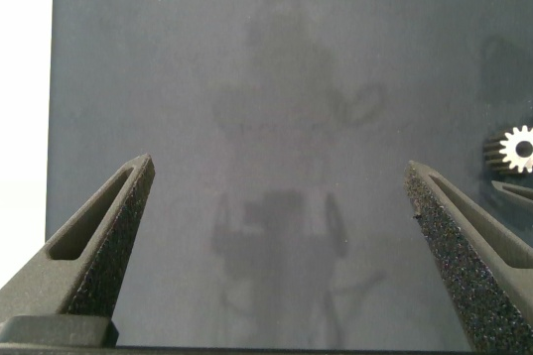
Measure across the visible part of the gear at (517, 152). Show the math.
True size ≈ 4.2 cm
Endpoints: (517, 127), (517, 173)
Apparent size = 173 - 127 = 46 px
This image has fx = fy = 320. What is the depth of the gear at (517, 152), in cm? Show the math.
Distance = focal length * true size / apparent size = 320 * 4.2 / 46 = 29.2 cm
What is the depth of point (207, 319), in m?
0.336
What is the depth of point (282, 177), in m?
0.334
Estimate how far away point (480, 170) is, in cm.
31.7
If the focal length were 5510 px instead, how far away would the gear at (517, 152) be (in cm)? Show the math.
Distance = focal length * true size / apparent size = 5510 * 4.2 / 46 = 503.1 cm
